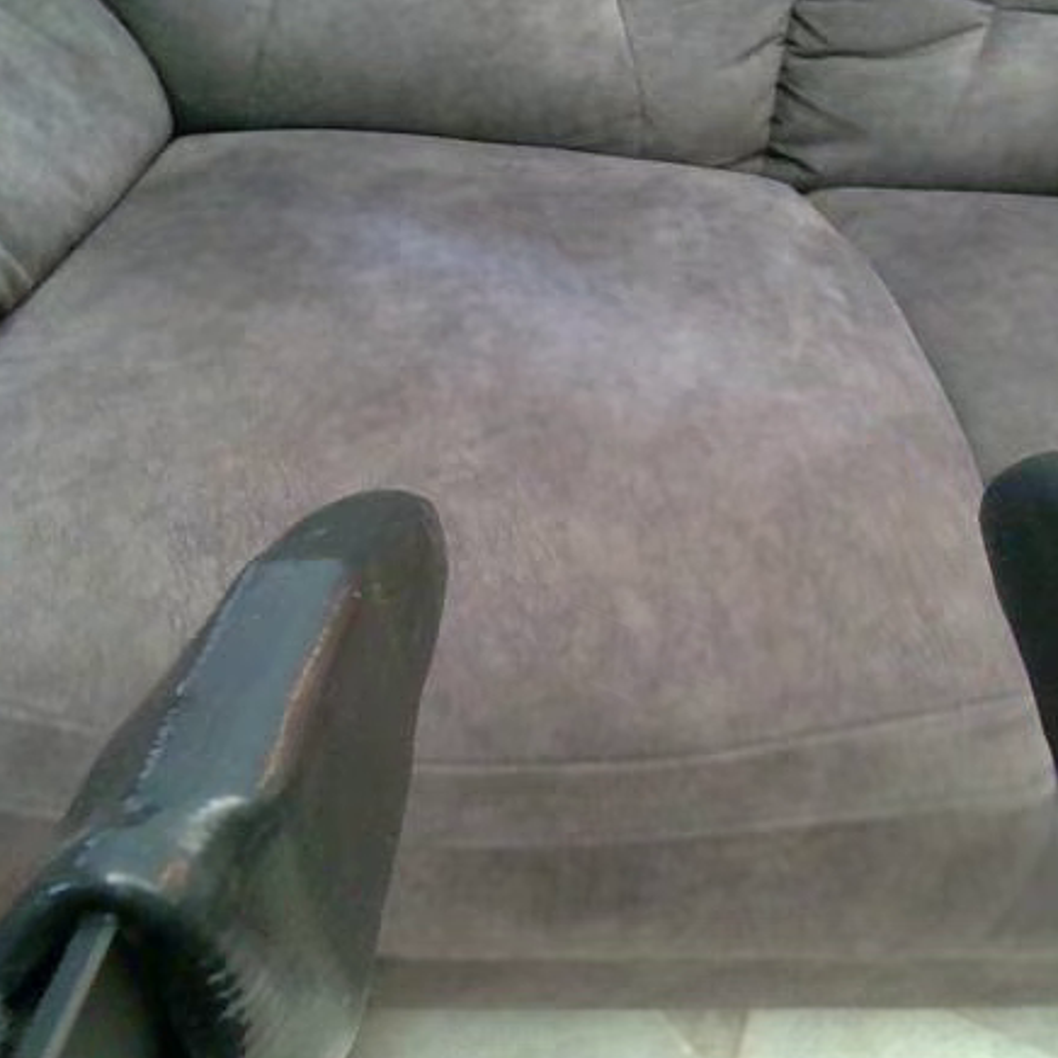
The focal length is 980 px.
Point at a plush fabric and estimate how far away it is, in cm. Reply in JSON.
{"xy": [607, 64], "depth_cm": 69.2}
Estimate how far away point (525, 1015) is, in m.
0.67
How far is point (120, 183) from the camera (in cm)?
57.9
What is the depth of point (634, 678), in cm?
37.9
